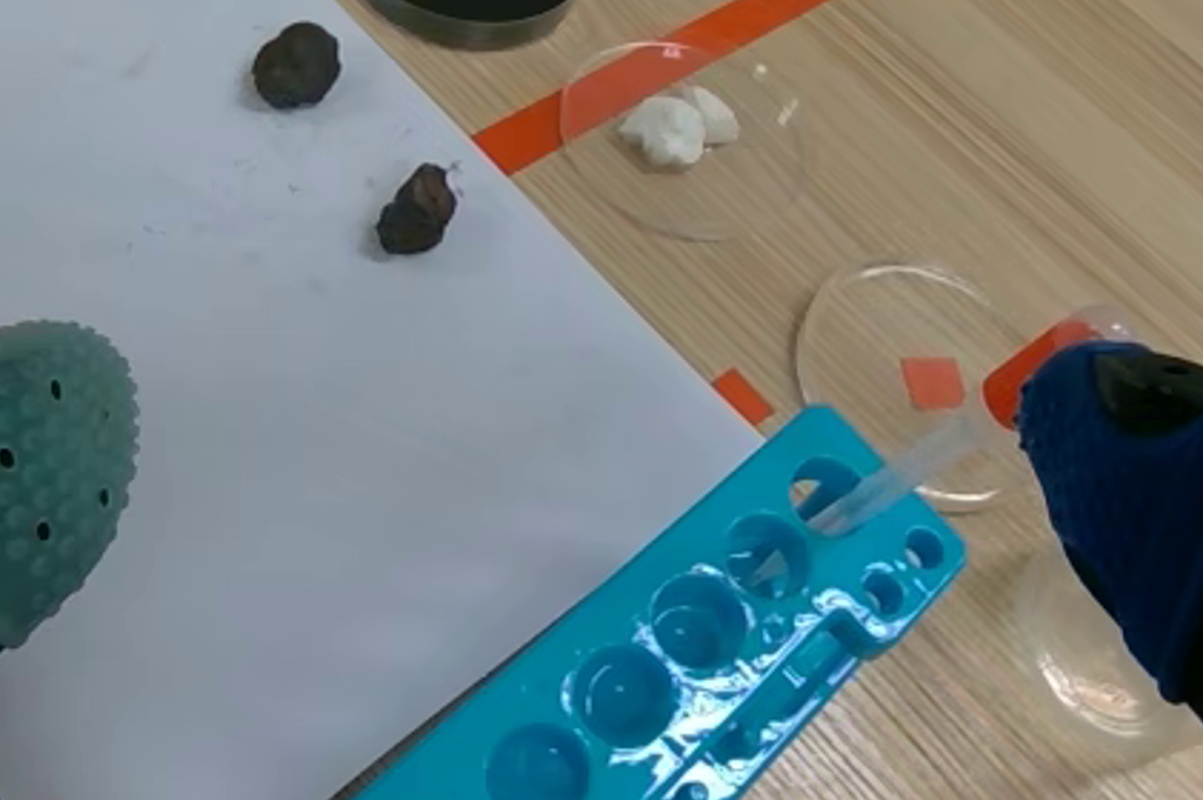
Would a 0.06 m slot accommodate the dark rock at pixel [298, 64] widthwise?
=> Yes
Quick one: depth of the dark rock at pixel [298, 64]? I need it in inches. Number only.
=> 13.6
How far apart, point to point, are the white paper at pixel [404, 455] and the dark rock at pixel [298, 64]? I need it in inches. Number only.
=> 5.2
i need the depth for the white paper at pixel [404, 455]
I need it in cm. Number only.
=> 30.4
